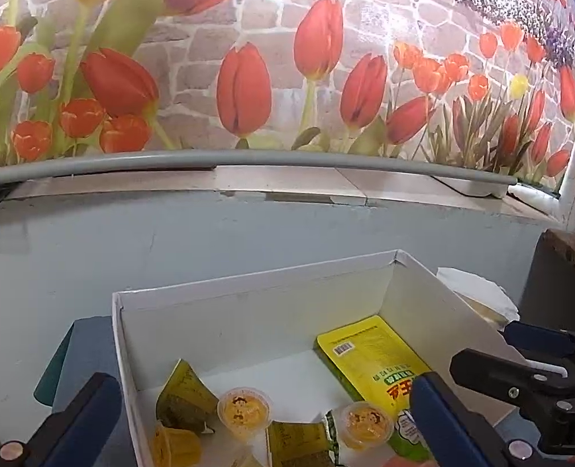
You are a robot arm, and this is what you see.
Q: depth of the white box at pixel (252,301)
Give it in mm. Just the number.
A: 295
Q: camera distance: the point at (388,244) less than the point at (234,350)? True or false?
A: False.
Q: Is the point at (397,69) more distant from the camera than 200 mm? True or false?
A: True.
Q: distance from camera to the point at (233,110)? Give it in mm. Just the number.
A: 356
Q: How far is the point at (150,189) beyond the point at (274,283) as seen from the camera? Give it in mm. Just the number.
A: 95
Q: For this image, determine the depth of the point at (269,286). Give it in mm. Just the number.
A: 297
